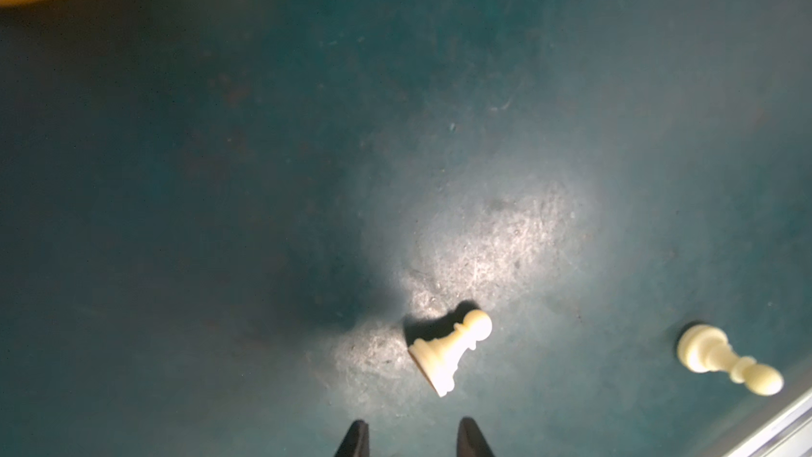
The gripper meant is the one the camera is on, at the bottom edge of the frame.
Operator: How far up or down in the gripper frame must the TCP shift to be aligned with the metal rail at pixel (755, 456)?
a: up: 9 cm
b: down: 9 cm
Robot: b
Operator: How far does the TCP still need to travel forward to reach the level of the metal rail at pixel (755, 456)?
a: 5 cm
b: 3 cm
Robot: a
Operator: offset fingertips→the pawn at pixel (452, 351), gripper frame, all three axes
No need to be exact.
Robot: Right: 2 cm, then up: 0 cm, then forward: 3 cm
